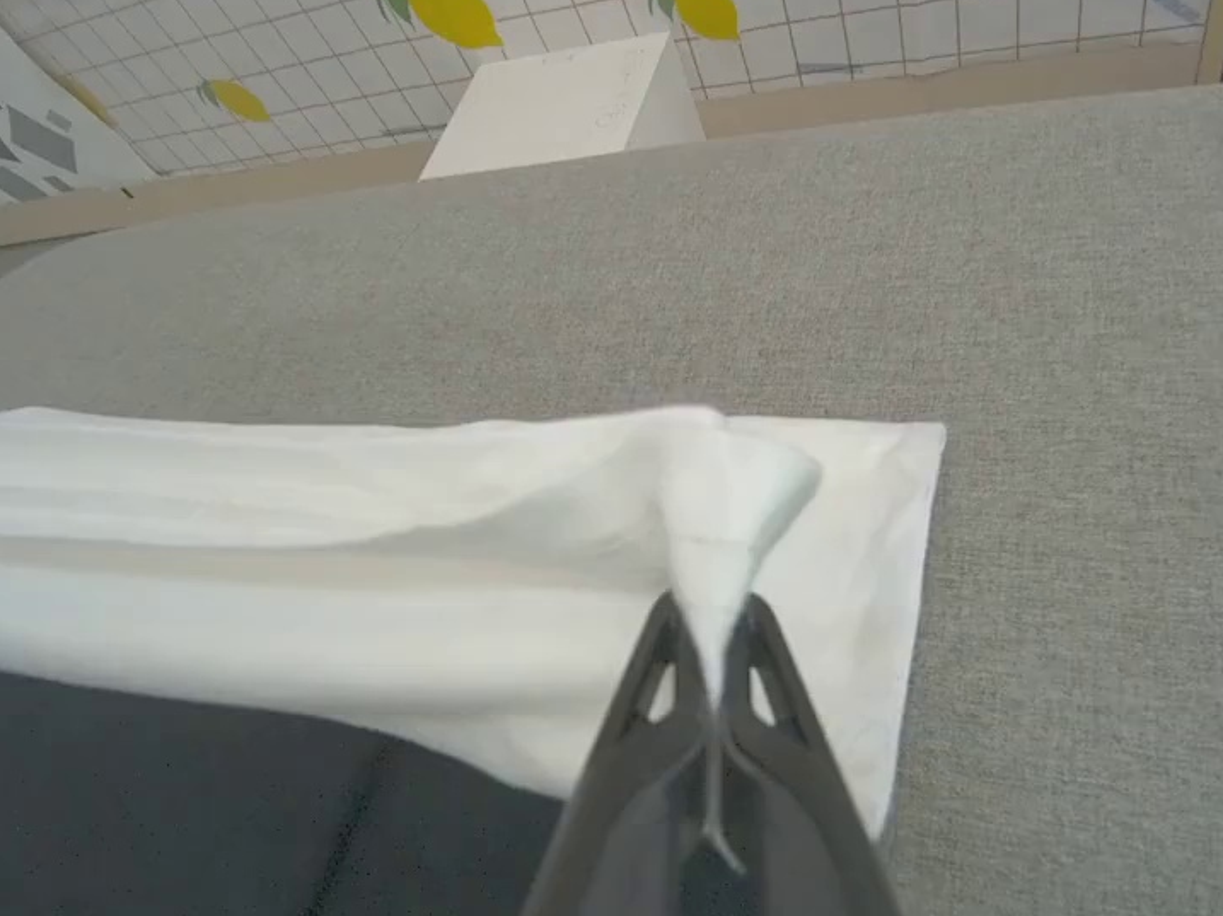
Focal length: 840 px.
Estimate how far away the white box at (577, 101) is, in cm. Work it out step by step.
Physical size: about 24.2 cm
Opposite edges: (450, 119), (686, 86)
Size in the image = sqrt((686 - 450)^2 + (119 - 86)^2) = 238 px
Distance = focal length * physical size / size in the image = 840 * 24.2 / 238 = 85.4 cm
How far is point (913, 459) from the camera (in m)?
0.216
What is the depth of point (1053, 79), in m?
0.738
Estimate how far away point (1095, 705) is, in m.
0.175
